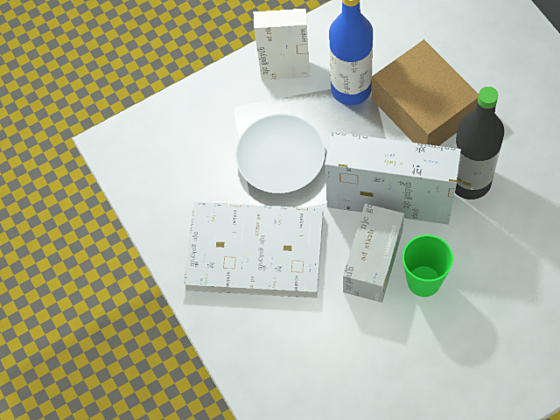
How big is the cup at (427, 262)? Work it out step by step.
Actual size ≈ 10.9 cm
Edge pixels: (427, 234), (427, 296)
Apparent size = 296 - 234 = 62 px
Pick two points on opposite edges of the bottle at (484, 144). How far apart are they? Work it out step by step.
Actual size ≈ 7.4 cm
Edge pixels: (456, 137), (500, 148)
Apparent size = √((500 - 456)² + (148 - 137)²) = 45 px
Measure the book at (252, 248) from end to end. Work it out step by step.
Actual size ≈ 22.8 cm
Edge pixels: (188, 245), (319, 253)
Apparent size = √((319 - 188)² + (253 - 245)²) = 131 px
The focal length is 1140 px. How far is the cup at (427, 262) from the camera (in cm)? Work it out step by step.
Distance from the camera = focal length × actual size / apparent size = 1140 × 10.9 / 62 = 200.4 cm
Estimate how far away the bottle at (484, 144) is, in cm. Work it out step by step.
Distance from the camera = focal length × actual size / apparent size = 1140 × 7.4 / 45 = 187.5 cm
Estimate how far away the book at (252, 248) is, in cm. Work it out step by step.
Distance from the camera = focal length × actual size / apparent size = 1140 × 22.8 / 131 = 198.4 cm
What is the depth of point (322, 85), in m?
2.129
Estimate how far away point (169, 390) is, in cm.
263.0
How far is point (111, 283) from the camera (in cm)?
275.0
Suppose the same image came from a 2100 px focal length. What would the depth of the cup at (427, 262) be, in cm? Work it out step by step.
Distance from the camera = focal length × actual size / apparent size = 2100 × 10.9 / 62 = 369.2 cm
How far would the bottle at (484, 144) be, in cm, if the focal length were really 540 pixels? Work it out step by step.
Distance from the camera = focal length × actual size / apparent size = 540 × 7.4 / 45 = 88.8 cm
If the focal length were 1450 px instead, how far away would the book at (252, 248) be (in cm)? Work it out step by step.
Distance from the camera = focal length × actual size / apparent size = 1450 × 22.8 / 131 = 252.4 cm
